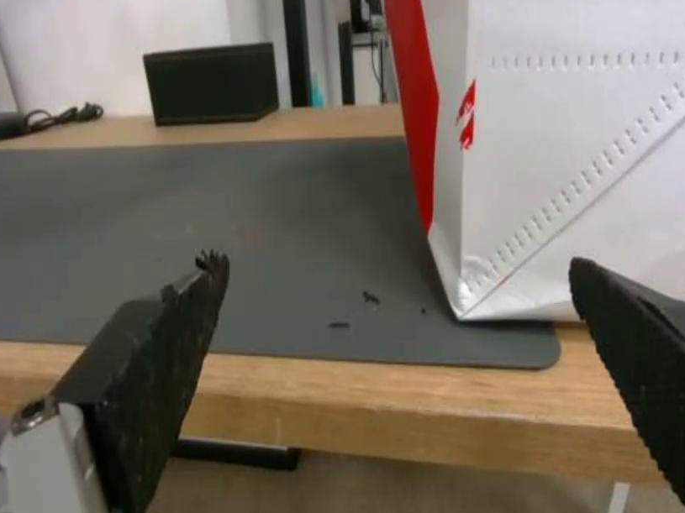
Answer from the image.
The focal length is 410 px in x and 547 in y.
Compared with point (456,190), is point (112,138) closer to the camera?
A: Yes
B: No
B
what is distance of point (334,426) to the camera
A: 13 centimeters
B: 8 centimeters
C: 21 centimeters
C
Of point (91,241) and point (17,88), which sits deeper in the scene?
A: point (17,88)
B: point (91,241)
A
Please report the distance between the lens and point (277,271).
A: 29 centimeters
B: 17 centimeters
A
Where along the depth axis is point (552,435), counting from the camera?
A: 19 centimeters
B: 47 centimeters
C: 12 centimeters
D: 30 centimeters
A
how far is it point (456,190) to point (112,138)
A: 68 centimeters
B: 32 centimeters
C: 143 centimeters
A
